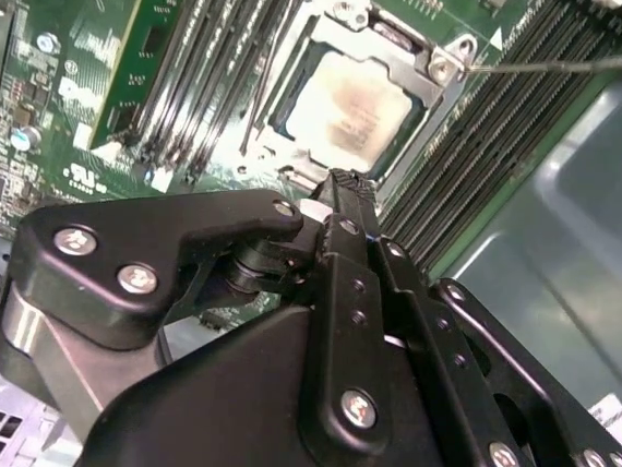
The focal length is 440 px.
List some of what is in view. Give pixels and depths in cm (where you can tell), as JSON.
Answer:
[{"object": "thin wire lever", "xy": [560, 68]}, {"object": "chip", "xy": [348, 110], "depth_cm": 18.0}]

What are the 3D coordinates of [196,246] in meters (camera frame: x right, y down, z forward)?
(-0.023, 0.003, 0.088)

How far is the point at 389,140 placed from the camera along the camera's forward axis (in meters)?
0.19

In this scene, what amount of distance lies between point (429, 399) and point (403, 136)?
131 millimetres

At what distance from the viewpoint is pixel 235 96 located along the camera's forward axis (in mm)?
183

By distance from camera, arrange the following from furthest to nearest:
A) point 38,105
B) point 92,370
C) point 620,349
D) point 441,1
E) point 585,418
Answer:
point 38,105 > point 441,1 > point 620,349 > point 585,418 > point 92,370

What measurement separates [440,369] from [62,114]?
189 millimetres

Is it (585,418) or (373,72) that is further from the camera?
(373,72)

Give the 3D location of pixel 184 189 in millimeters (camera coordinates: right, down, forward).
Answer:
(-55, -19, 189)

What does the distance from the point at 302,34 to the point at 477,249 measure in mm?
132

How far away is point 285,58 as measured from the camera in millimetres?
175

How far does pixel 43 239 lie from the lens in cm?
6.5

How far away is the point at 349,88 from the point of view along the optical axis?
0.576ft

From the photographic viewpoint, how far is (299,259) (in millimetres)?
115

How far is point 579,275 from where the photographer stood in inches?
6.20

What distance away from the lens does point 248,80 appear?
0.589ft

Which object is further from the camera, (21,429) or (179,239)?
(21,429)
